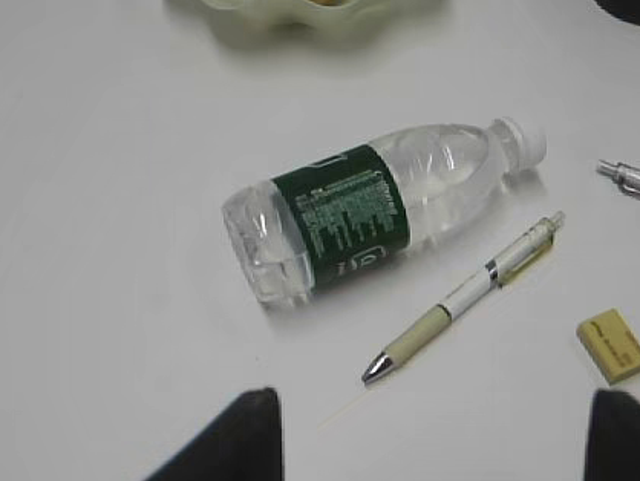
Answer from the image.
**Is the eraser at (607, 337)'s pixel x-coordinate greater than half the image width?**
Yes

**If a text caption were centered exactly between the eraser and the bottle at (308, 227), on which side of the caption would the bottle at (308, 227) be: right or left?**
Left

